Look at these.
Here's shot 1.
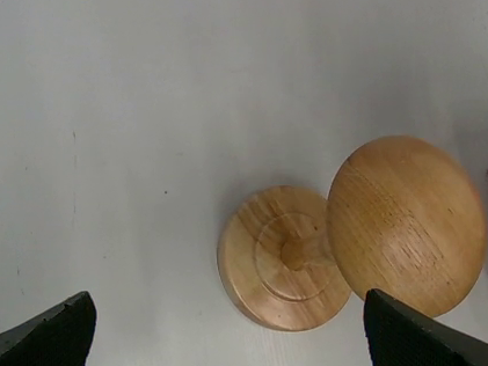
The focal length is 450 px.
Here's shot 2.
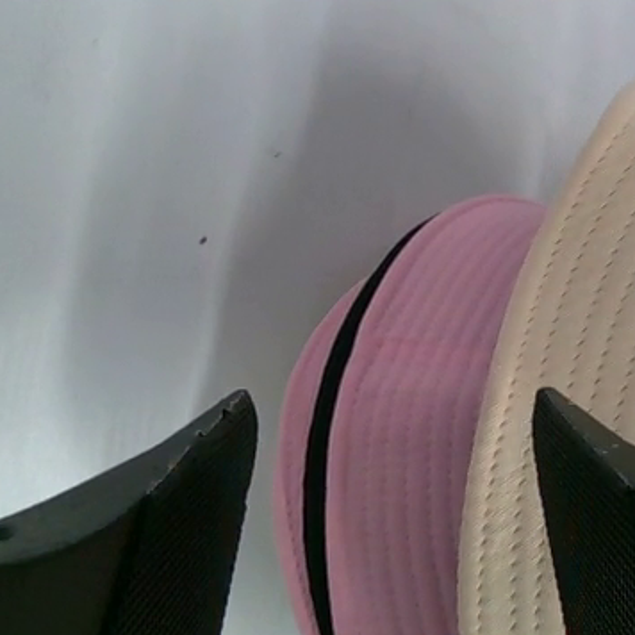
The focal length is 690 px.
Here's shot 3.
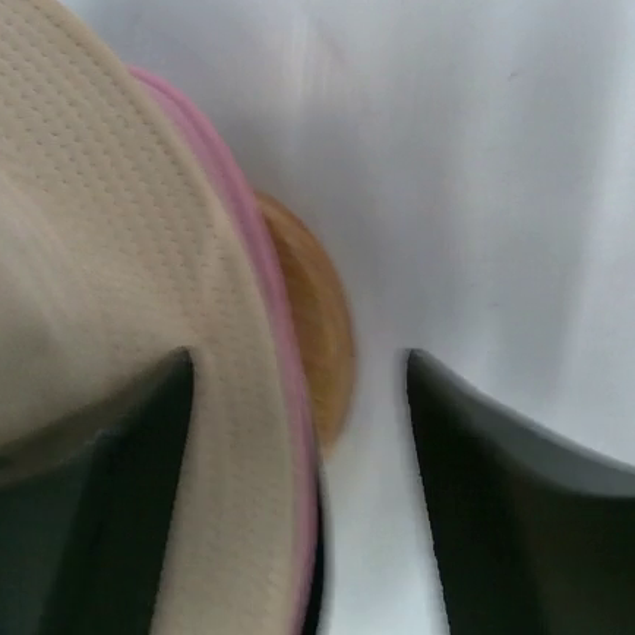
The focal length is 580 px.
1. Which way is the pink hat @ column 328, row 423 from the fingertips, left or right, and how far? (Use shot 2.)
Left: 1.9 cm
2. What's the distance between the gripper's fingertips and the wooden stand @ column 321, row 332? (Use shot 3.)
7.5 cm
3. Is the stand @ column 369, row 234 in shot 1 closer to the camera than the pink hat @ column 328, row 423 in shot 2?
No
